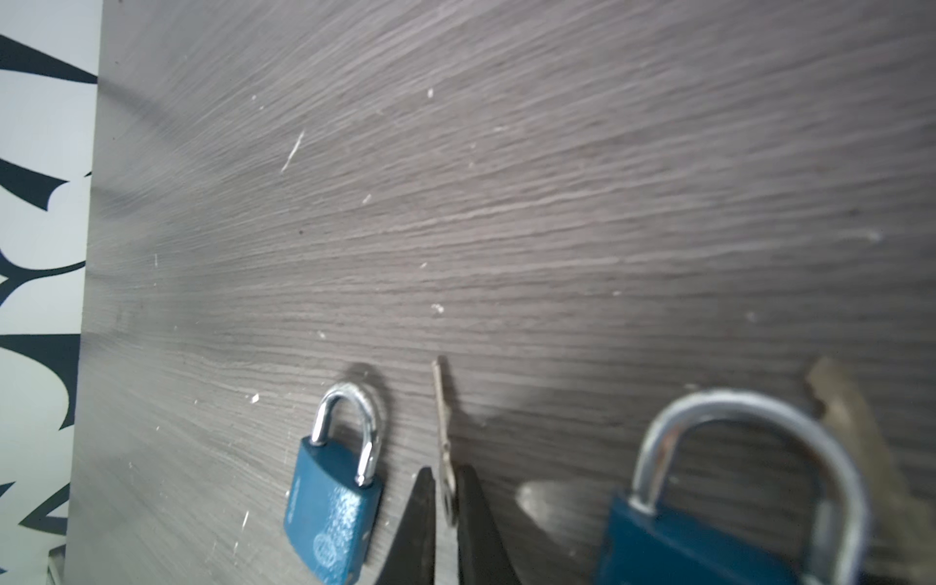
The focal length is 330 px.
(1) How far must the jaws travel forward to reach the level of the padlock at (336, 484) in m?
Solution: 0.012 metres
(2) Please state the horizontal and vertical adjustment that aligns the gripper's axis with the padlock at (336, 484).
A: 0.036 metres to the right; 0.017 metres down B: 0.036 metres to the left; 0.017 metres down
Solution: B
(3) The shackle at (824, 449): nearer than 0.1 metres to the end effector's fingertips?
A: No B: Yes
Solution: B
